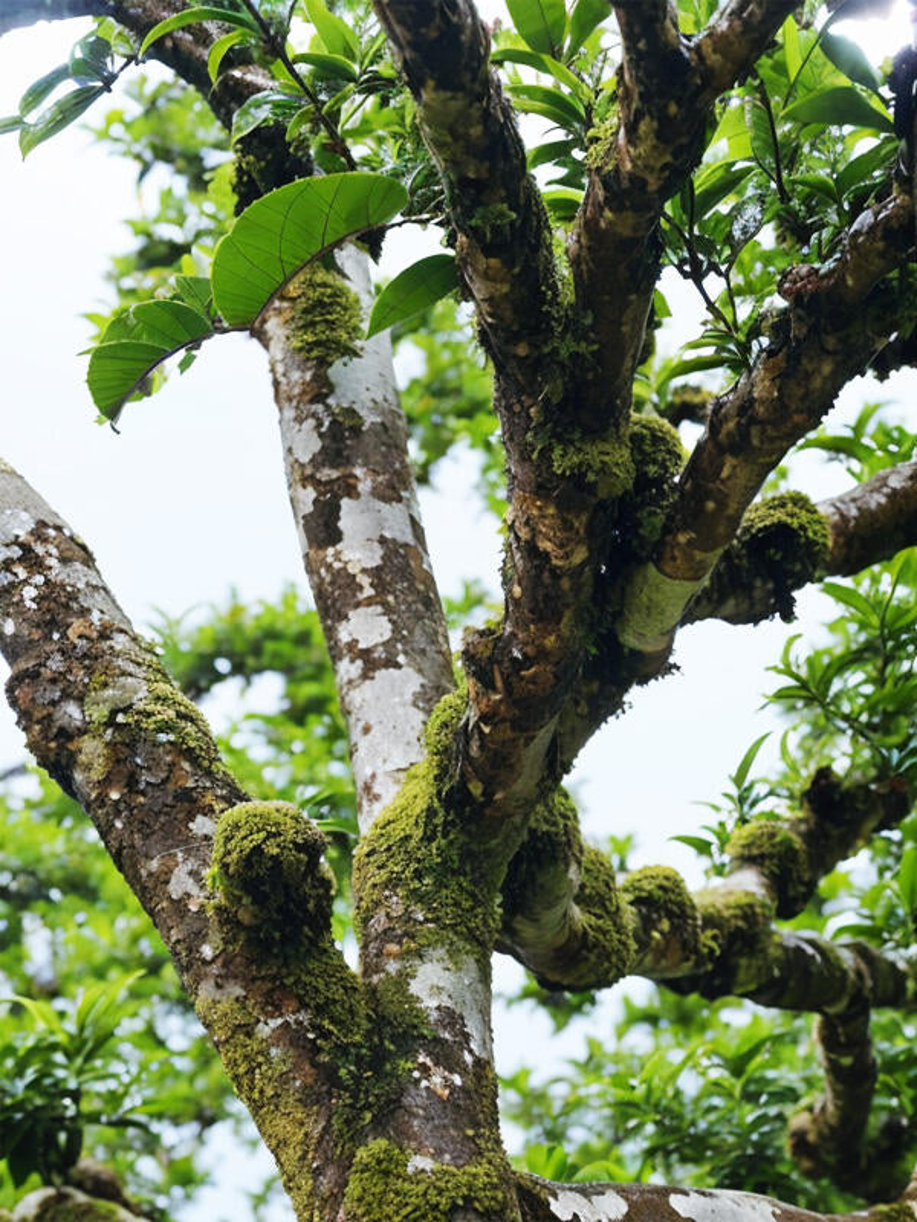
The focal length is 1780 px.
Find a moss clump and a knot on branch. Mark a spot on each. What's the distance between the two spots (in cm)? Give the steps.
Moss clump: pixel (430, 850), depth ≈ 114.9 cm
Knot on branch: pixel (271, 871), depth ≈ 105.0 cm
Offset across the image ≈ 9.2 cm
Depth offset = 114.9 − 105.0 = 9.9 cm
Distance = √(offset across the image² + depth offset²) = √(9.2² + 9.9²) = 13.5 cm
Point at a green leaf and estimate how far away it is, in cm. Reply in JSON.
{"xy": [294, 235], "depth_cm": 100.7}
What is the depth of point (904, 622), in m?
1.608
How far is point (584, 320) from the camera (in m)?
1.009
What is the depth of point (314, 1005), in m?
1.063
